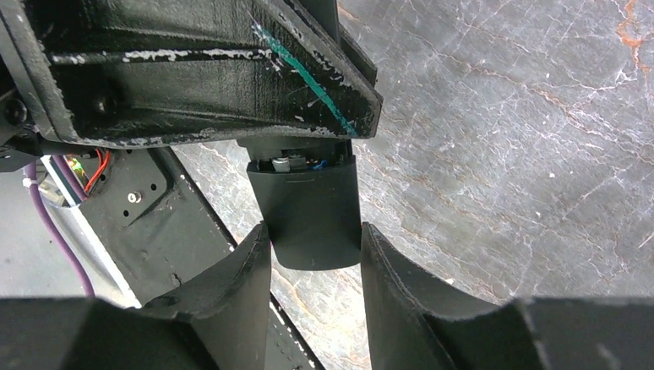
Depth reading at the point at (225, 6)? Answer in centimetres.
8.2 cm.
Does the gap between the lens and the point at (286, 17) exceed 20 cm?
No.
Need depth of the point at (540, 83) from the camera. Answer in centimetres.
23.2 cm.
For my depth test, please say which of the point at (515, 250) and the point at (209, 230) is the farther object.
The point at (209, 230).
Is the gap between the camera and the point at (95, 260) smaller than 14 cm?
No.
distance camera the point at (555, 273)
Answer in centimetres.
23.9 cm.
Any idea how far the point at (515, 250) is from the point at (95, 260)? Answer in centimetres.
36.6 cm.
